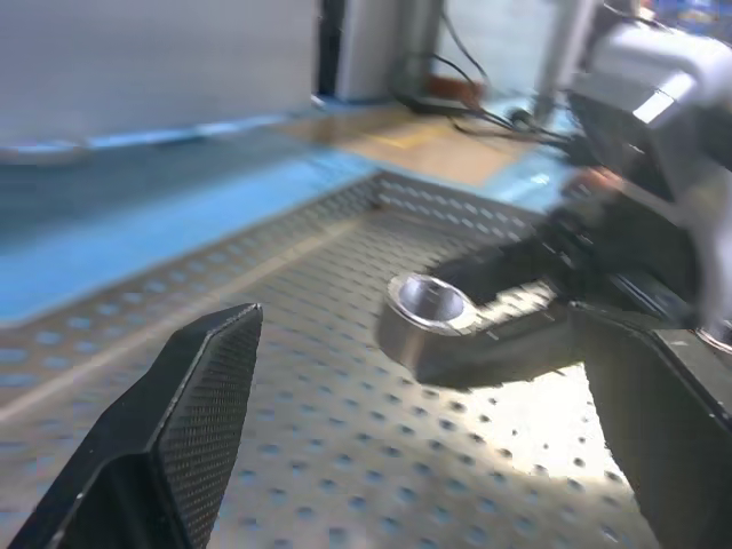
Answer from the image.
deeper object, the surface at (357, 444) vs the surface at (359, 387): The surface at (359, 387).
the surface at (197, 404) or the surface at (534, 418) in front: The surface at (197, 404).
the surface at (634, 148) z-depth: 14.5 centimeters.
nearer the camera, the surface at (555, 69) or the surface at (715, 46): The surface at (715, 46).
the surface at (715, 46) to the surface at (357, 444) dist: 19.6 centimeters.
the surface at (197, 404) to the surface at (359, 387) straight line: 17.4 centimeters.
